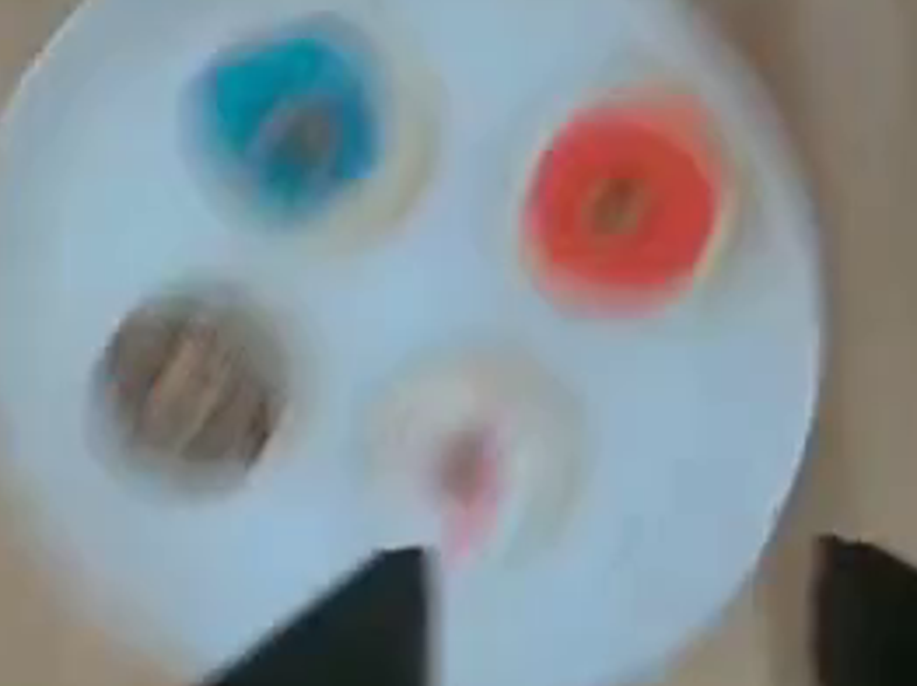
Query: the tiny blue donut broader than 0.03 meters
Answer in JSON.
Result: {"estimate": true}
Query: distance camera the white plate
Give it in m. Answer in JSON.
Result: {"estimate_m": 0.24}
